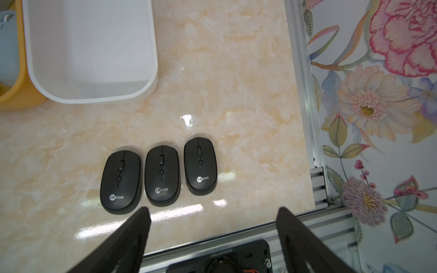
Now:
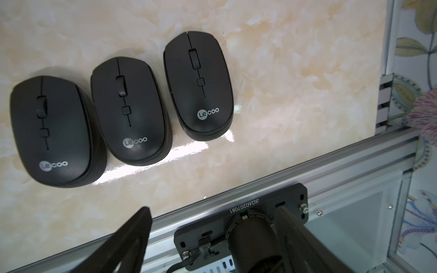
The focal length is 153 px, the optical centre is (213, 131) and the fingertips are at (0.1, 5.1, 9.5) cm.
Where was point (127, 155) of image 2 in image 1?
[155, 197]
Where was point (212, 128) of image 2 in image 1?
[204, 188]
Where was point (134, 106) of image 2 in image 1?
[165, 170]
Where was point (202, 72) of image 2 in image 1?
[202, 157]
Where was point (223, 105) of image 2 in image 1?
[211, 175]
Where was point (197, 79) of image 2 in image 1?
[199, 160]
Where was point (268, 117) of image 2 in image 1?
[239, 186]
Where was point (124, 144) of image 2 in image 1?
[155, 191]
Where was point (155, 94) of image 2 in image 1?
[176, 165]
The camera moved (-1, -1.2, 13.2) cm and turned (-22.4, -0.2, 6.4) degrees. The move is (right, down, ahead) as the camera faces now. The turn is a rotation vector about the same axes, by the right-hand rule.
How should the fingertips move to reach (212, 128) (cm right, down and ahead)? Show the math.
Match in image 1: (204, 188)
Lens distortion: small
With the camera's turn undone = (204, 188) rotated by (22.4, 0.2, -6.4) degrees = (208, 126)
Parallax in x = 208 − 212 = -4 px, too small to triangulate
Depth ≈ 14.7 cm
Right of the camera = (x − centre x) × depth ÷ focal length = (212 − 213) × 14.7 ÷ 153 = -0.1 cm
Down from the camera = (y − centre y) × depth ÷ focal length = (128 − 131) × 14.7 ÷ 153 = -0.3 cm
From the fingertips = (right, down, depth) − fingertips = (-0.1, -0.3, 14.7) − (0.1, 5.1, 9.5) = (-0.2, -5.4, 5.2) cm
If I closed now, would that point be between the fingertips? no
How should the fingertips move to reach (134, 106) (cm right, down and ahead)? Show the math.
Match in image 1: (165, 170)
Lens distortion: small
With the camera's turn undone = (165, 170) rotated by (22.4, 0.2, -6.4) degrees = (168, 114)
Parallax in x = 168 − 134 = 34 px
Pixels from centre = 168 − 213 = -45 px
Depth = (focal length × move right − pixels from centre × move ahead) ÷ parallax = (153 × (-1) − (-45) × 13.2) ÷ 34 = (-153 − (-594)) ÷ 34 = 441 ÷ 34 = 13.0 cm
Right of the camera ≈ -6.8 cm
Down from the camera ≈ -1.9 cm
From the fingertips = (right, down, depth) − fingertips = (-6.8, -1.9, 13.0) − (0.1, 5.1, 9.5) = (-6.9, -7.0, 3.5) cm
If I closed now, would that point be between the fingertips? no
